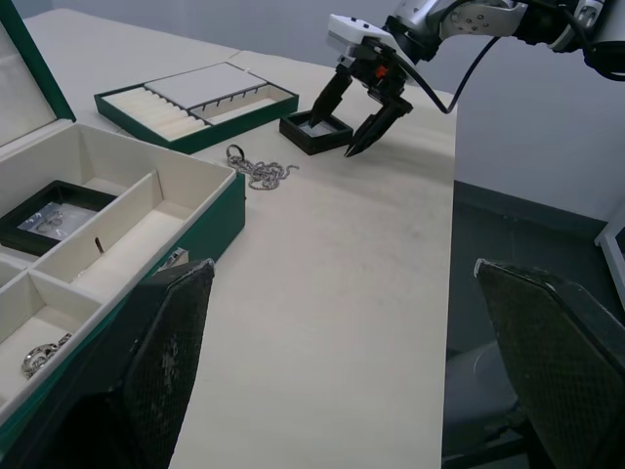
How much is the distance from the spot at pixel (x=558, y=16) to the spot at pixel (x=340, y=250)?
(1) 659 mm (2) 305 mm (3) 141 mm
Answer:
(2)
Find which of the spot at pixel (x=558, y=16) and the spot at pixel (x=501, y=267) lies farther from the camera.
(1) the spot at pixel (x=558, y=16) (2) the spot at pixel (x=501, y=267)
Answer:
(1)
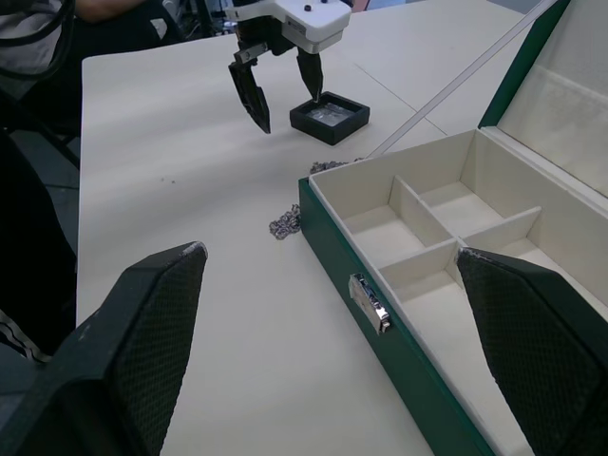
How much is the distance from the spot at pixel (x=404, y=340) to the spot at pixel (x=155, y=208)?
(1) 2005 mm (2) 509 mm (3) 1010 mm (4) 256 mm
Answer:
(4)
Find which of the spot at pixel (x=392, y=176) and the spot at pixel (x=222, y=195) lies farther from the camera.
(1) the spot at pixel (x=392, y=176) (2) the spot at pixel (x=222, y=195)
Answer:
(2)
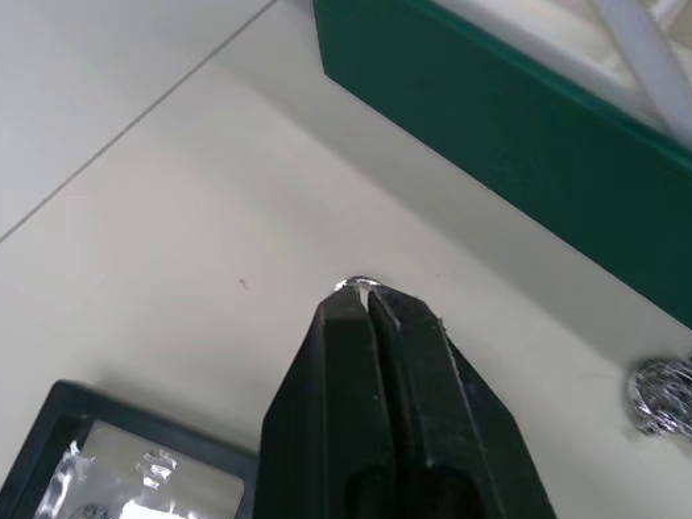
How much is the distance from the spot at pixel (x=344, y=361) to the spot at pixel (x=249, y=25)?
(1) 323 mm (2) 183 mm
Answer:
(2)
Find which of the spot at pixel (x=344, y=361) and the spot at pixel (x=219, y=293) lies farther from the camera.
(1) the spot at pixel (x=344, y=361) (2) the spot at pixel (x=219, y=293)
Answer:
(2)
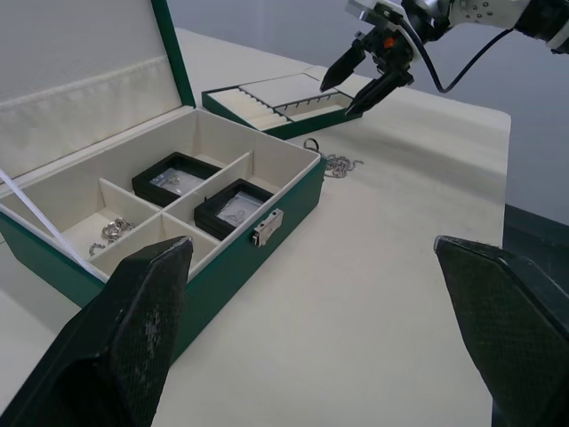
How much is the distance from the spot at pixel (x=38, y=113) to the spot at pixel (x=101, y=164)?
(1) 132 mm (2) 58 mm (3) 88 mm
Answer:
(2)
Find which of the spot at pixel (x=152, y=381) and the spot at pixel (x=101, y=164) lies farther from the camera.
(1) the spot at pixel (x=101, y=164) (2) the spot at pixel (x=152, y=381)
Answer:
(1)
